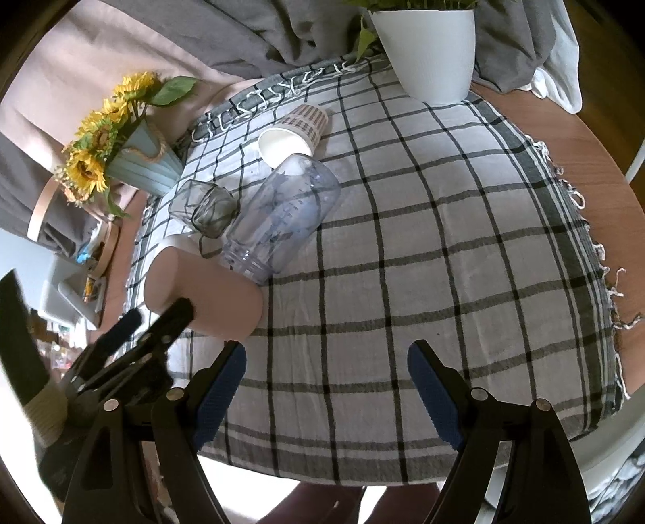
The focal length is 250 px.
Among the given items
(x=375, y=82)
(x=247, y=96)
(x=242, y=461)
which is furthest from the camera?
(x=247, y=96)

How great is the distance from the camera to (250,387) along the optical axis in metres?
0.22

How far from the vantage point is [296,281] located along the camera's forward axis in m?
0.24

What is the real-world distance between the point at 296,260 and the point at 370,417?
0.16m

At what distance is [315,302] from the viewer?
0.749 ft

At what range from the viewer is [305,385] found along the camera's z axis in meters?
0.20

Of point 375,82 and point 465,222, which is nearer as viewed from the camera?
point 465,222

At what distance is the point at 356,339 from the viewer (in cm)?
20.3

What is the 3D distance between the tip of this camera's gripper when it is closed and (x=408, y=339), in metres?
0.09

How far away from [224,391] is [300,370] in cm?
13.2

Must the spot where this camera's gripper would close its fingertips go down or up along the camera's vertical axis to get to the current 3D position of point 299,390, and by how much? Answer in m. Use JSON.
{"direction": "down", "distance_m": 0.064}

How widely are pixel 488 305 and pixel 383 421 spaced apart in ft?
0.41

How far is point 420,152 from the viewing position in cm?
24.4

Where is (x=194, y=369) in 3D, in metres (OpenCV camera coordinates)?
(-0.158, 0.111, 0.253)

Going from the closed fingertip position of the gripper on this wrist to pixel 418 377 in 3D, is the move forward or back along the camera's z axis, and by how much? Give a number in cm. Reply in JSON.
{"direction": "back", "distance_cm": 3.3}

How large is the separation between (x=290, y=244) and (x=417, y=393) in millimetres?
169

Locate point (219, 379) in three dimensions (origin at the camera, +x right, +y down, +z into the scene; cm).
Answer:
(-4.1, 3.9, 8.2)

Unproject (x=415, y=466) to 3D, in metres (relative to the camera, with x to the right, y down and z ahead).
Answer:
(0.071, 0.152, 0.146)

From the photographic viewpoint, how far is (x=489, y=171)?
206 millimetres

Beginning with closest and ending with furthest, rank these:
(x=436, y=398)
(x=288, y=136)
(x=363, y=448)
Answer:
(x=436, y=398) < (x=363, y=448) < (x=288, y=136)

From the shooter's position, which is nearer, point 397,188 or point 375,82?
point 397,188

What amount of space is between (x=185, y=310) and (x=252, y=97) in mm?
463

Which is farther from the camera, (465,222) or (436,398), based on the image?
(465,222)

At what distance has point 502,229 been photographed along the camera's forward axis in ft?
0.60

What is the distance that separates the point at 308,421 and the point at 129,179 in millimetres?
525

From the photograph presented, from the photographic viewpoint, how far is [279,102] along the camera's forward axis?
39.5 cm

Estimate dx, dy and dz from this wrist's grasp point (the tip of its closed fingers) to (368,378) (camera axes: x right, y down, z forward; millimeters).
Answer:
(33, 46, 58)
